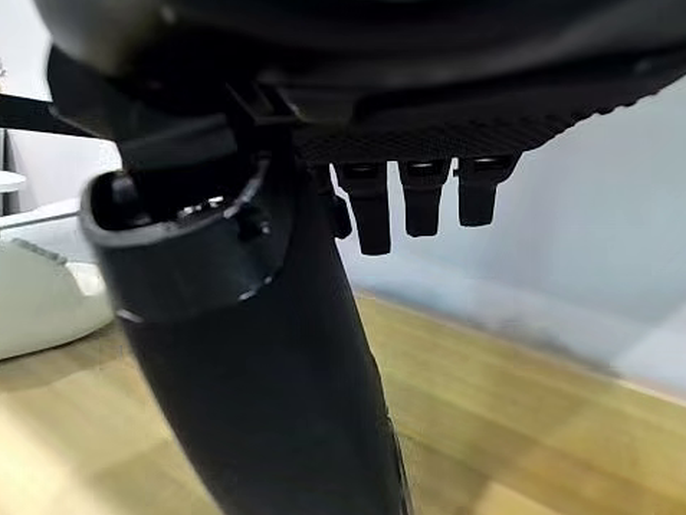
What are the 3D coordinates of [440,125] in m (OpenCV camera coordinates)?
(0.015, -0.020, 0.064)

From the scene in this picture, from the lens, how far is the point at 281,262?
6.3 cm

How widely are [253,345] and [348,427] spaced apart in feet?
0.08

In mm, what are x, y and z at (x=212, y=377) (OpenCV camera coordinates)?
(-19, 18, 65)

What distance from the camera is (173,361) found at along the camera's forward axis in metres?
0.07

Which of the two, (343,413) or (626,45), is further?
(343,413)

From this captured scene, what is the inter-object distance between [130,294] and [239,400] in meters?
0.02

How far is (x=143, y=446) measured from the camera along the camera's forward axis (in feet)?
0.84

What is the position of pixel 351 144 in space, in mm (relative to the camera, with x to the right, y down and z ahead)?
(2, -18, 71)

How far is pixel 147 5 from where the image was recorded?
0.149 ft

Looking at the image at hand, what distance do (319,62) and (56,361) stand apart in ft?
1.17

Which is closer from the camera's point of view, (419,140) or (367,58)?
(367,58)

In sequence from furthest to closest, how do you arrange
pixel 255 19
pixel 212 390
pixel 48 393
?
pixel 48 393 > pixel 212 390 > pixel 255 19

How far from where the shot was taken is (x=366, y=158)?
7.7 centimetres

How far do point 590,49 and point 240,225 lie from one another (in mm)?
47

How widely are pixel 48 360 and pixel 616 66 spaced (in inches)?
15.11

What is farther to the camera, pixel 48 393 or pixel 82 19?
pixel 48 393

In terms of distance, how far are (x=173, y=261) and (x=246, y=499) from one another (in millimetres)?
45

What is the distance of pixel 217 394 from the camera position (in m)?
0.07

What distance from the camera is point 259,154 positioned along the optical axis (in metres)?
0.06

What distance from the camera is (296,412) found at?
70 millimetres

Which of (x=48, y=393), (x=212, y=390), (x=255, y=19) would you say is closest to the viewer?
(x=255, y=19)

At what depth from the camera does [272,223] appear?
62 millimetres
